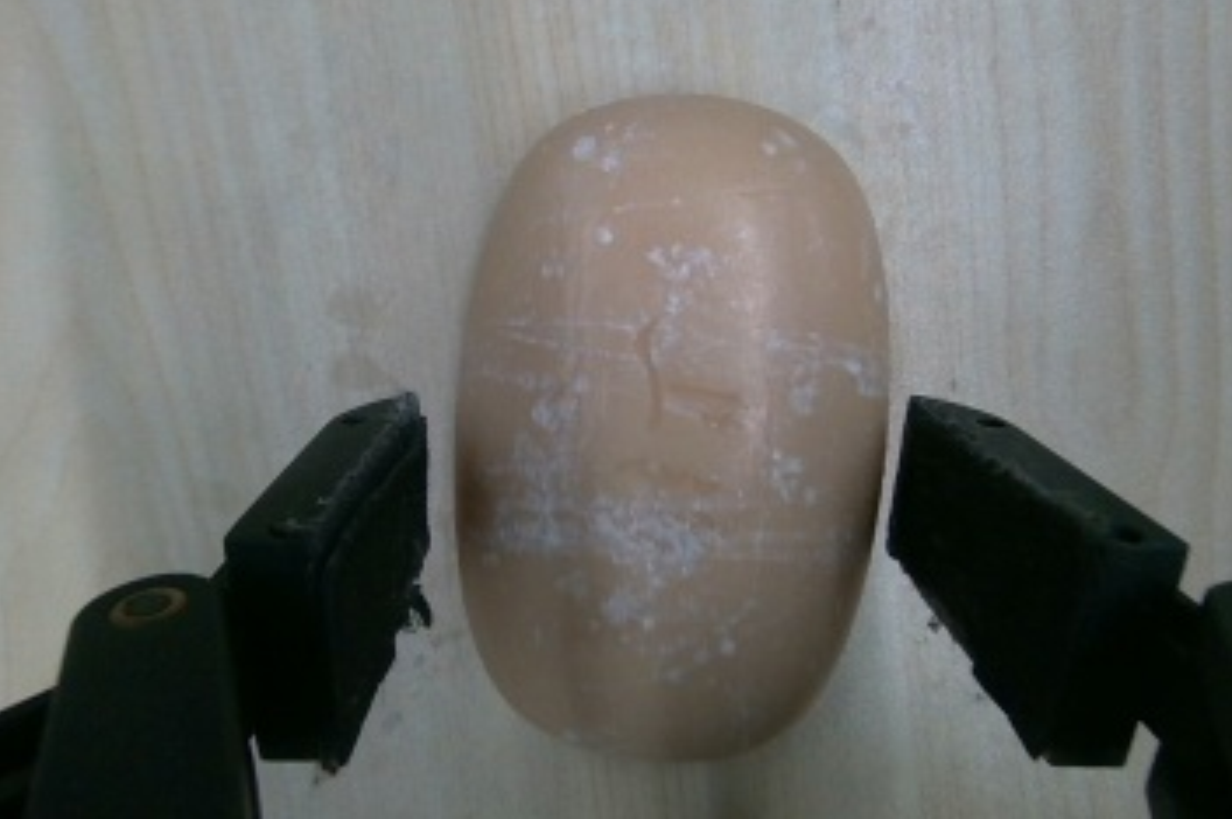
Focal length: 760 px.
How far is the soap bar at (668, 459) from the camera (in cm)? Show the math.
True span: about 8.8 cm
Edges: (653, 757), (688, 97)
Apparent span = sqrt((688 - 653)^2 + (757 - 97)^2) = 661 px
Distance from the camera = focal length * true span / apparent span = 760 * 8.8 / 661 = 10.1 cm
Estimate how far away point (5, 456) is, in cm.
12.8
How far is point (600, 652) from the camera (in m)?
0.10
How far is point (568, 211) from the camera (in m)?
0.10
